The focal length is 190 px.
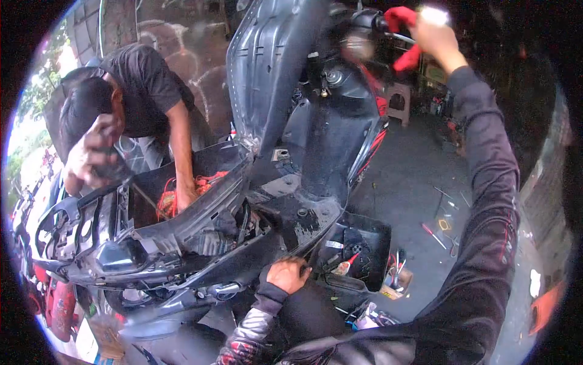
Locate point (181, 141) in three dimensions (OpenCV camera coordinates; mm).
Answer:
(-310, -126, 432)

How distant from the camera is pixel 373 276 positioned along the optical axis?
774 mm

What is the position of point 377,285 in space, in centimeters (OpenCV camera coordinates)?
(38.9, 45.6, 72.9)

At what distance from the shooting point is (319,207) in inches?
32.21

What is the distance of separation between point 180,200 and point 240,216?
0.175m

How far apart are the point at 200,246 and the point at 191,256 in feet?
0.161

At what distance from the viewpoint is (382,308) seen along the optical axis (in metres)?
0.689

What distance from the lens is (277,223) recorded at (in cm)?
75.3

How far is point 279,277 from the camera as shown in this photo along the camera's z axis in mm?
441

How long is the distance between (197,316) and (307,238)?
0.546 metres

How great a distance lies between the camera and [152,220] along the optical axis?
1.263ft

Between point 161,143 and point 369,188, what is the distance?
124.2 cm

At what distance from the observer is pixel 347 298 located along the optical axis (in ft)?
2.448

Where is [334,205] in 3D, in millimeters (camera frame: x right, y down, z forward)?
(180, 79, 817)

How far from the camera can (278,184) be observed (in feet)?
3.089

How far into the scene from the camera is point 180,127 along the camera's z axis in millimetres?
426

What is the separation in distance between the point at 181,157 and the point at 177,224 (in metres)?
0.187
